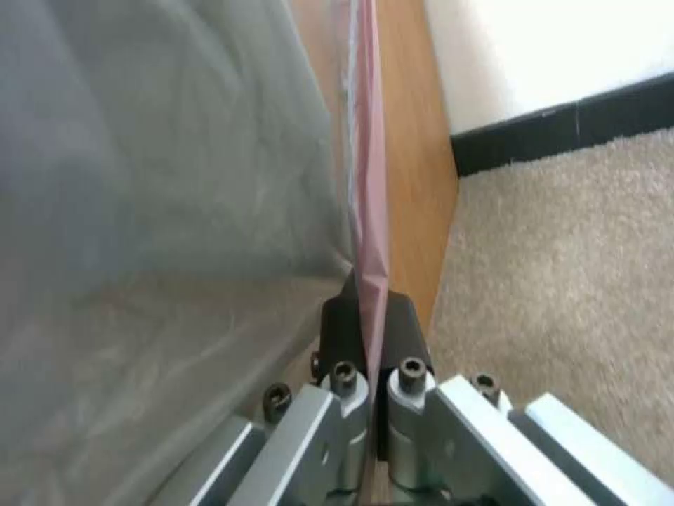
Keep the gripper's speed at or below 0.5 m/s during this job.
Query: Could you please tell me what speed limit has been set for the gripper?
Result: The gripper's speed limit is 0.5 m/s.
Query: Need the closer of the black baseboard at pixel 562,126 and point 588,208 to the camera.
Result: Point 588,208 is in front.
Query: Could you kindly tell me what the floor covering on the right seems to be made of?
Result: Carpet fibres
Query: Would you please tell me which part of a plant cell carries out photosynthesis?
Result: Photosynthesis takes place in the chloroplasts.
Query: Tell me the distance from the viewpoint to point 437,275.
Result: Maybe 40.9cm.
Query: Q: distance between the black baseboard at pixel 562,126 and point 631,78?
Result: Roughly 7.7cm.
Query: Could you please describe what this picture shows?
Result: A gripper with black fingertips holds the pinkish edge of a translucent plastic sheet or bag beside a wooden surface, with a beige carpet and a pale wall with dark trim to the right.
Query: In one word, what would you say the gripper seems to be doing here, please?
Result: Grasping
